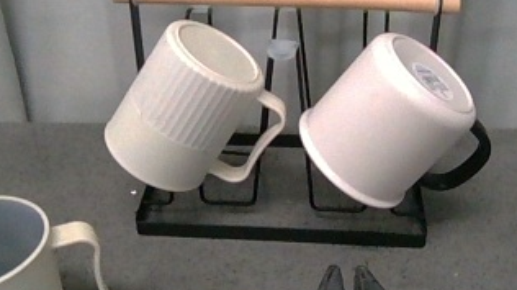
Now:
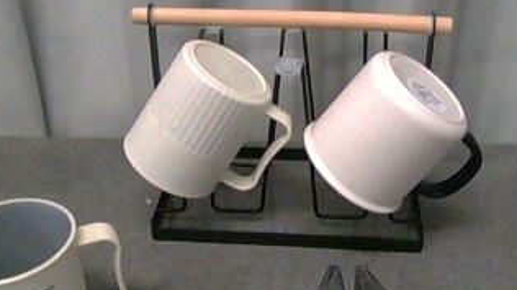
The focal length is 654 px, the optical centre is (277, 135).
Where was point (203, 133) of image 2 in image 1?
[190, 123]
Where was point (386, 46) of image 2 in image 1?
[388, 26]
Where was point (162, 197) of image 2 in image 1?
[147, 189]
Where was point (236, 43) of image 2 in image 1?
[225, 23]
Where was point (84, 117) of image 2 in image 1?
[66, 100]
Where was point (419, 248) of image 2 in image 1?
[422, 243]
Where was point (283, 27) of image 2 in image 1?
[277, 5]
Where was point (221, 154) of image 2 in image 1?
[209, 145]
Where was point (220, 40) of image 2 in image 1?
[208, 19]
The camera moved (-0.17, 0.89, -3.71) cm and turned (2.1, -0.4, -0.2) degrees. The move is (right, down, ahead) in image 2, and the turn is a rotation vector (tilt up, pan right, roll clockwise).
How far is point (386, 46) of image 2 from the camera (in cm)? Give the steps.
In image 1: (388, 26)
Lens distortion: small
Without the rotation = (388, 26) rotated by (-2.1, 0.4, 0.2) degrees = (392, 51)
Disparity in x = 392 - 386 = 6 px, too small to triangulate
Estimated depth ≈ 52.8 cm
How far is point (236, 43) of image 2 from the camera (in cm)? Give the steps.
In image 1: (225, 23)
Lens distortion: small
Without the rotation = (225, 23) rotated by (-2.1, 0.4, 0.2) degrees = (230, 47)
Disparity in x = 230 - 236 = -6 px, too small to triangulate
Estimated depth ≈ 54.3 cm
